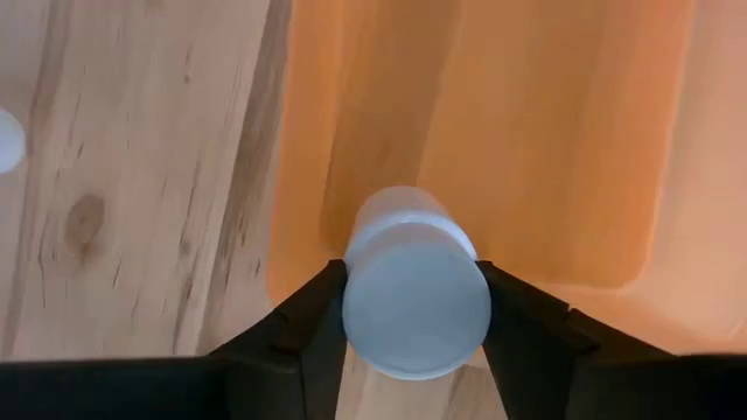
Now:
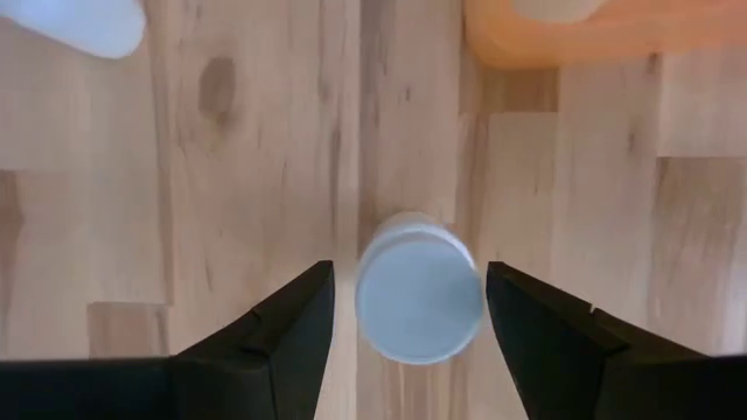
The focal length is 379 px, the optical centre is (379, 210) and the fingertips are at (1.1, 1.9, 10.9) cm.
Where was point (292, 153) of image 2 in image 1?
[145, 289]
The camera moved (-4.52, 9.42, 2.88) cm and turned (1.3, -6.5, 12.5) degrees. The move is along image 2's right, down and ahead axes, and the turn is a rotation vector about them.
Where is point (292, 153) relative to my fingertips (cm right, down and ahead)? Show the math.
Same point in image 1: (145, 289)
Lens distortion: small
Without the rotation = (145, 289) rotated by (-1.3, 6.5, -12.5) degrees = (221, 335)
Shift in y = 335 − 153 = 182 px
Pixels from centre = 335 − 210 = 125 px
Depth = (focal length × move down − pixels from centre × move ahead) ÷ shift = (379 × 9.42 − 125 × 2.88) ÷ 182 = (3570.18 − 360) ÷ 182 = 3210.18 ÷ 182 = 17.6 cm
Right of the camera = (x − centre x) × depth ÷ focal length = (292 − 379) × 17.6 ÷ 379 = -4.0 cm
Down from the camera = (y − centre y) × depth ÷ focal length = (153 − 210) × 17.6 ÷ 379 = -2.6 cm
From the fingertips = (right, down, depth) − fingertips = (-4.0, -2.6, 17.6) − (1.1, 1.9, 10.9) = (-5.1, -4.5, 6.7) cm
Between the fingers? no
